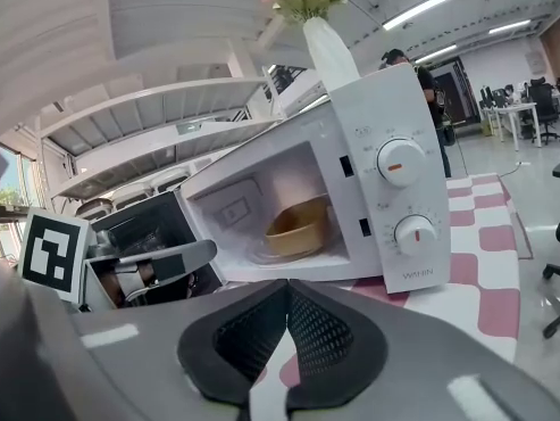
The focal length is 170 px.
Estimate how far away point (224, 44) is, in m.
1.706
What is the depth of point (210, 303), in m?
0.069
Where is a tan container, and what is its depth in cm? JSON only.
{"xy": [300, 230], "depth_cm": 27.0}
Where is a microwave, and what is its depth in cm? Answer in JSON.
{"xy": [364, 150], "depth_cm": 14.5}
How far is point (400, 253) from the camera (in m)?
0.161
